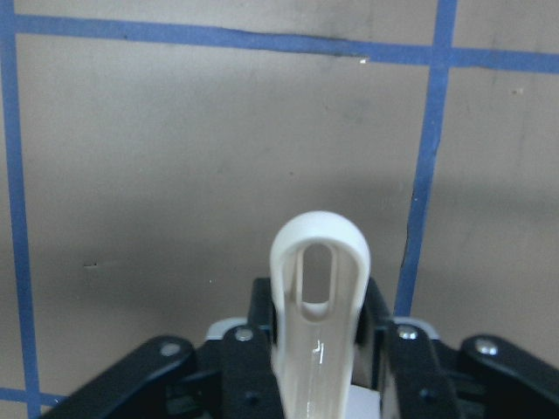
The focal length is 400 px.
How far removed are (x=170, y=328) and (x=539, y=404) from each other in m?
0.212

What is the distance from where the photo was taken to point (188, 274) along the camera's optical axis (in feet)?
0.817

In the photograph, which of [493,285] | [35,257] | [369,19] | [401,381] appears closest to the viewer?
[401,381]

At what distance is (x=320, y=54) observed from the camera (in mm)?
220

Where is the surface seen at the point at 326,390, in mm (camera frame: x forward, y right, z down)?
(162, 17, 73)

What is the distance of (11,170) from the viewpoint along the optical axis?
24.7 centimetres

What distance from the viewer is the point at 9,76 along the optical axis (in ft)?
0.777

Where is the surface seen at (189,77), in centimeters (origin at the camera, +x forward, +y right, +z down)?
(22.8, -5.3, -7.4)

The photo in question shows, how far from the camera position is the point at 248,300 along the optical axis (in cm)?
24.8

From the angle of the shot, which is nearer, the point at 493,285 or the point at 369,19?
the point at 369,19

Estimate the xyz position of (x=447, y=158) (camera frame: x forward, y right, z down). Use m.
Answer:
(0.224, 0.091, -0.028)

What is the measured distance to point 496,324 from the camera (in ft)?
0.789

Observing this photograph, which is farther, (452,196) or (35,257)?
(35,257)

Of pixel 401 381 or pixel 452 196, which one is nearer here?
pixel 401 381

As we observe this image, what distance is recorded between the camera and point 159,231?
0.245 m

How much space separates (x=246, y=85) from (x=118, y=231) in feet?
0.386

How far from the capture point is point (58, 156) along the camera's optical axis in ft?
0.797

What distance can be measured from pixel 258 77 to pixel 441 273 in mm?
154

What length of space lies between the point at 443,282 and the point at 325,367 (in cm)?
11.2

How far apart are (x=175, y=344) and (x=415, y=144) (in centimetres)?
17.2

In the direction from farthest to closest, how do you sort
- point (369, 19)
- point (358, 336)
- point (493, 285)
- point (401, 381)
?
point (493, 285) → point (369, 19) → point (358, 336) → point (401, 381)

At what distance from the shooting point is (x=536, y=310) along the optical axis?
238 millimetres

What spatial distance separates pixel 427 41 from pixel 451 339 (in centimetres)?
17.2
